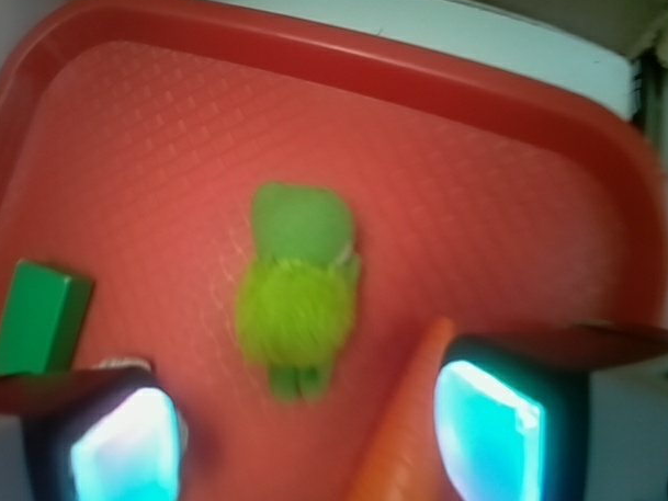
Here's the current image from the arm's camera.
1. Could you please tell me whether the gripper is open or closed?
The gripper is open, with a wide gap between its two fingers.
2. Let me know the depth of the green animal at [296, 299].
around 113 mm
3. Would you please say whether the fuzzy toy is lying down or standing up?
Lying down flat.
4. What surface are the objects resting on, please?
They are resting on a red tray with a textured surface and a raised rim.
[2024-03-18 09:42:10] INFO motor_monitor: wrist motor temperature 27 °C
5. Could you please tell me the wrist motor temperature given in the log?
27 °C
